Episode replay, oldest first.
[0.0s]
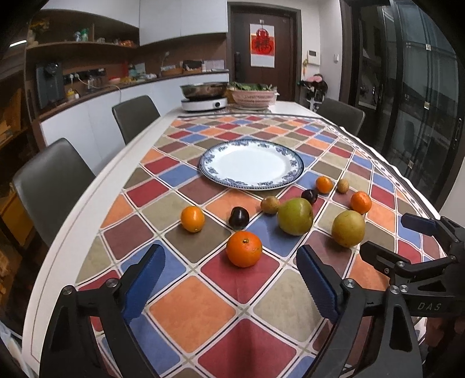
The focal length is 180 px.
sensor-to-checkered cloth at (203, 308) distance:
15.4 centimeters
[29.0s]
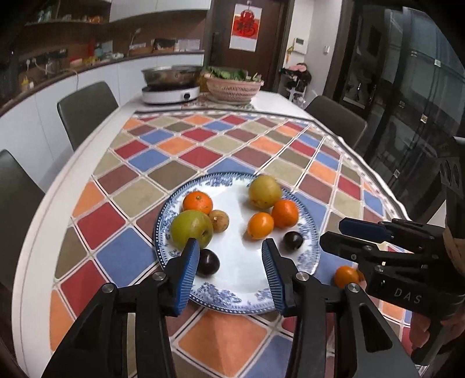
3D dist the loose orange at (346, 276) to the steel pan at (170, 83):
72.9 centimeters
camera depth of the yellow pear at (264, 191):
23.6 centimeters
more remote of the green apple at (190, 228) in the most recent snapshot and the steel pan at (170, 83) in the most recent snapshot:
the steel pan
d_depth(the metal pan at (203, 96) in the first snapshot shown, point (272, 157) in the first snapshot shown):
37.5 centimeters
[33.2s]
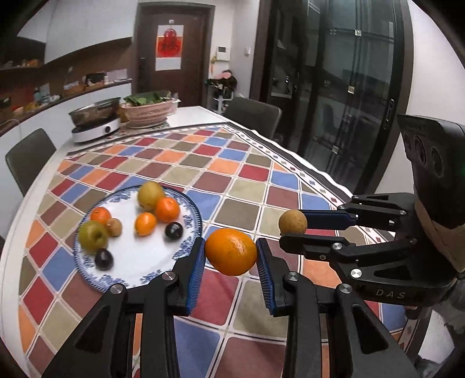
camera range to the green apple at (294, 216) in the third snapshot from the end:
19.9 centimeters
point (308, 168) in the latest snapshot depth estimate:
46.8 centimeters
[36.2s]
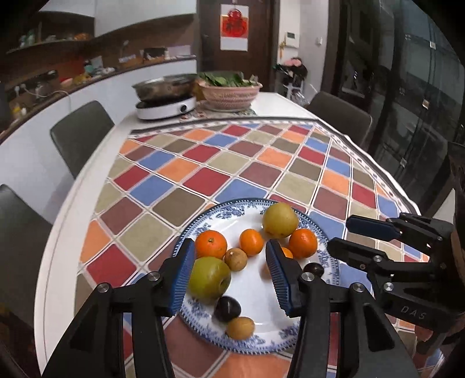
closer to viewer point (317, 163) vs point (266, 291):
point (266, 291)
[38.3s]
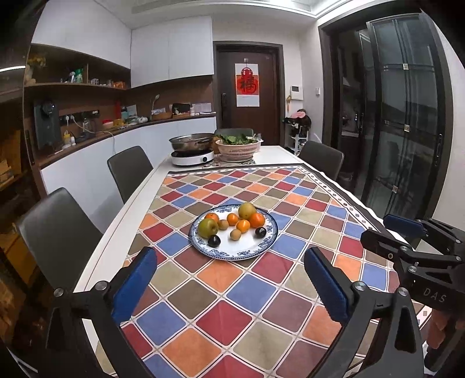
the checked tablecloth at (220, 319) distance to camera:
23.9 centimeters
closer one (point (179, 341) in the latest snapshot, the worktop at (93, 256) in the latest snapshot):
point (179, 341) in the latest snapshot
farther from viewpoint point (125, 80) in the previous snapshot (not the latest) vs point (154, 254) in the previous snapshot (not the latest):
point (125, 80) in the previous snapshot (not the latest)
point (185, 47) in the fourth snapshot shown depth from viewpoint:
132.4 centimeters
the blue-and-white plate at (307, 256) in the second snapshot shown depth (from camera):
20.2 centimeters
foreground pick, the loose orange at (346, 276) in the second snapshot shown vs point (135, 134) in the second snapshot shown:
the loose orange at (346, 276) in the second snapshot shown
